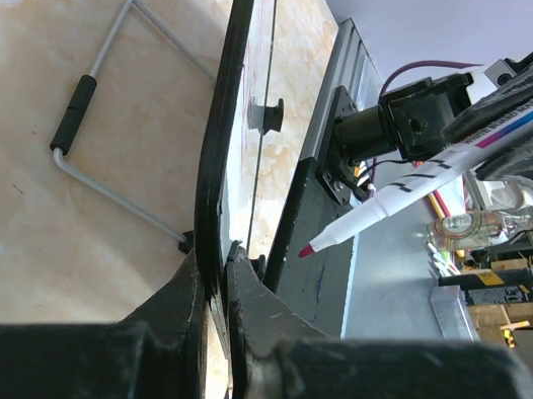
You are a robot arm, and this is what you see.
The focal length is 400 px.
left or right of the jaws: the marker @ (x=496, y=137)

The marker @ (x=496, y=137)? right.

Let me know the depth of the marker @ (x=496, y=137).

Somewhere near 5.1 inches.

